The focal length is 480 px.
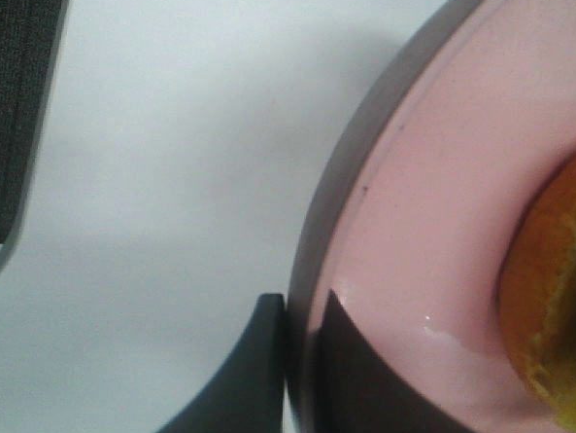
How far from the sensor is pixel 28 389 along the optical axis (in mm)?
209

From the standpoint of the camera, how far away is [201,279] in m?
0.237

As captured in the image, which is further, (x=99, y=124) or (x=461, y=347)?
(x=99, y=124)

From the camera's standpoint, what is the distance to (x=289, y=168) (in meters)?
0.242

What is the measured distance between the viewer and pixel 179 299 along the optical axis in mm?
234

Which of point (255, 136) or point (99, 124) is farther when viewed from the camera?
point (255, 136)

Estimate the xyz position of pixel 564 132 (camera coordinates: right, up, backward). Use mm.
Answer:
(73, 22, -130)

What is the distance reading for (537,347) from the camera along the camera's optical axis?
0.432ft

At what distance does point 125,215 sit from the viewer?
0.205 m

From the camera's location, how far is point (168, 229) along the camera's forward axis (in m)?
0.218

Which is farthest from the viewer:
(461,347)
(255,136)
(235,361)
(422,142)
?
(255,136)

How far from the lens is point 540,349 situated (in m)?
0.131

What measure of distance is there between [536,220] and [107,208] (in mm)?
156

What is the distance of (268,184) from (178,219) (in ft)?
0.156

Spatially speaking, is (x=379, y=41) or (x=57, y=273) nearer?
(x=57, y=273)

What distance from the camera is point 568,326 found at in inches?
5.14

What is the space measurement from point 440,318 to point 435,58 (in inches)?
3.16

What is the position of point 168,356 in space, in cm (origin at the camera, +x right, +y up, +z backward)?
(-5.9, -6.9, -24.2)

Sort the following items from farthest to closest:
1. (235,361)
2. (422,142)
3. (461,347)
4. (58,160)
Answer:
(58,160) → (461,347) → (422,142) → (235,361)

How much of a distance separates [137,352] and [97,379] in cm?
2.0

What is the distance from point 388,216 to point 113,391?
176 millimetres

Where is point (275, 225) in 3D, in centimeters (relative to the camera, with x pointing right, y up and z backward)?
(-0.7, -0.4, -25.0)

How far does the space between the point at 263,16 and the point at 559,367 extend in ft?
0.548
